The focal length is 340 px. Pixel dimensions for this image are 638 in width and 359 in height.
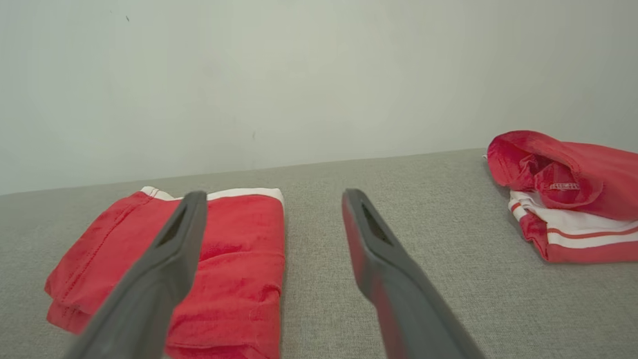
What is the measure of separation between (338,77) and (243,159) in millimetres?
249

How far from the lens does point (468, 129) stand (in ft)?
2.155

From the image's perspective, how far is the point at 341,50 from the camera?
0.595 metres

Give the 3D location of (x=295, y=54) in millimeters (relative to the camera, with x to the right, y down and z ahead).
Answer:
(-42, -222, 596)

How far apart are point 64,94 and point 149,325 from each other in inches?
30.14

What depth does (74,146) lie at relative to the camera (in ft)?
2.232

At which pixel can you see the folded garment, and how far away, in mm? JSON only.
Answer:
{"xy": [231, 277], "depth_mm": 236}

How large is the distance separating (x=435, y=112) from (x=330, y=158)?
0.212m

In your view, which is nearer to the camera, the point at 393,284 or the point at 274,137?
the point at 393,284

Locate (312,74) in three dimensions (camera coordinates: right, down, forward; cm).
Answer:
(-1.2, -19.1, 61.2)

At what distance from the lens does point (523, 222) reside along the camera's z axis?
0.997 ft

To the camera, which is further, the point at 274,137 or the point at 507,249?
the point at 274,137

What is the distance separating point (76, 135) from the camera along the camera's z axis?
0.670 metres

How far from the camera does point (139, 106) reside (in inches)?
25.19

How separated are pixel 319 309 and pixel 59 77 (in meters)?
0.697

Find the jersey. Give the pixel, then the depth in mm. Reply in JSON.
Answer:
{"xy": [612, 207], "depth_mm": 286}

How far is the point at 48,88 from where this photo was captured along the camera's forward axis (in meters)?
0.625

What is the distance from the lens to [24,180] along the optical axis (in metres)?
0.722

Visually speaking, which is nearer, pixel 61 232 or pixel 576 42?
pixel 61 232
